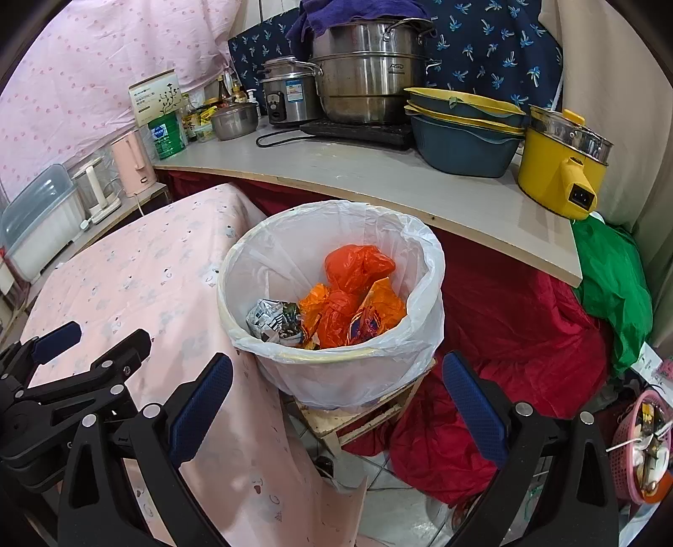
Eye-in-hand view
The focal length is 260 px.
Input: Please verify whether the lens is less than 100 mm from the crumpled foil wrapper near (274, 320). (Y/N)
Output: N.
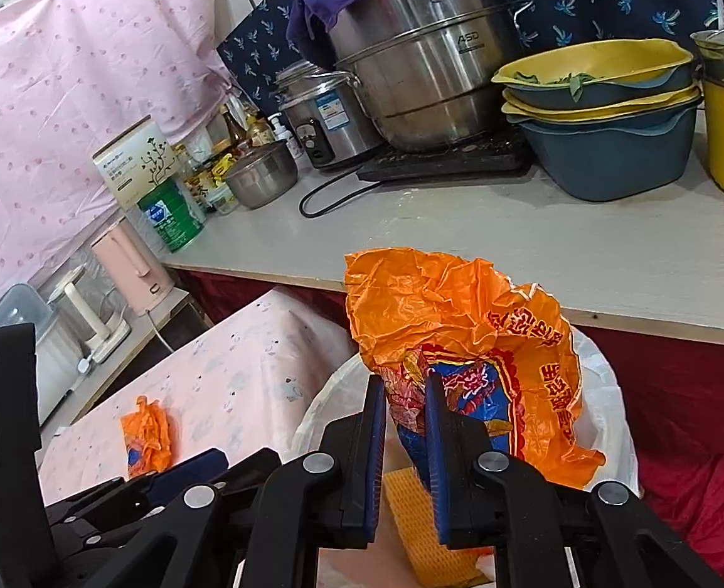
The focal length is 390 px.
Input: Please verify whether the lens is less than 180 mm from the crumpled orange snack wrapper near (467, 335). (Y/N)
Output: Y.
